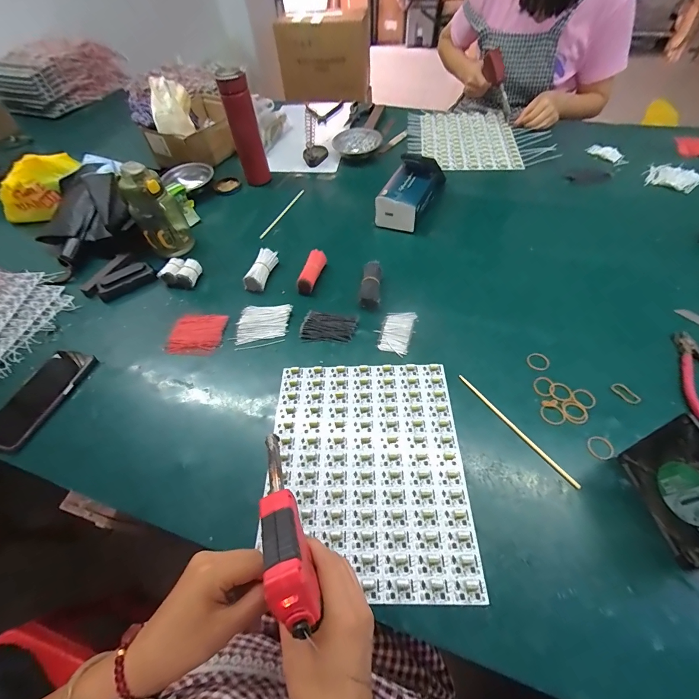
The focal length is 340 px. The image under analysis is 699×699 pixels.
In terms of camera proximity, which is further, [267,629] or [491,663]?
[267,629]

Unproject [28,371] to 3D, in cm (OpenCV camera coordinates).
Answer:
(-51.7, 3.6, 54.7)

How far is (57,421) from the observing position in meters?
0.493

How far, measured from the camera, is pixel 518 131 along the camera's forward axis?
2.962ft

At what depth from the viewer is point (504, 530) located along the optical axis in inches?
15.21

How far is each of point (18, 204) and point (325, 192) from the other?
0.695 meters

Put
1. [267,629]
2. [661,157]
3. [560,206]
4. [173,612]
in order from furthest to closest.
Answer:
1. [661,157]
2. [560,206]
3. [267,629]
4. [173,612]

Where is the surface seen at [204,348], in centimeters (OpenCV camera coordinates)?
(-24.0, -0.1, 56.3)

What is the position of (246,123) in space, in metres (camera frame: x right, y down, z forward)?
(-0.224, -0.493, 0.741)

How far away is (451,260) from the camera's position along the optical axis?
0.676 m

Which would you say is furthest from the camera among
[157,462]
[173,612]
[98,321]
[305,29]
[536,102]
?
[305,29]

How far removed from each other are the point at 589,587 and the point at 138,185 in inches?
33.14

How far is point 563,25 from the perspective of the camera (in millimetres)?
839

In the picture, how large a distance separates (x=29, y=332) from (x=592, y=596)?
2.875 feet

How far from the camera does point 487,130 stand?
35.96 inches

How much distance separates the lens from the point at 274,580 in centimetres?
22.7

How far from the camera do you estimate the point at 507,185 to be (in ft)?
2.545

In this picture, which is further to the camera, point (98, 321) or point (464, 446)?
point (98, 321)

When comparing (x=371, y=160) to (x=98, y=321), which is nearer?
(x=98, y=321)

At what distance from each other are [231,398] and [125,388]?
17.4 cm

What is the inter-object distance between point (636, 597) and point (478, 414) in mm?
229

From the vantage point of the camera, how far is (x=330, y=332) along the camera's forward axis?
1.845ft

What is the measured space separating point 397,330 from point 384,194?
30.2 cm
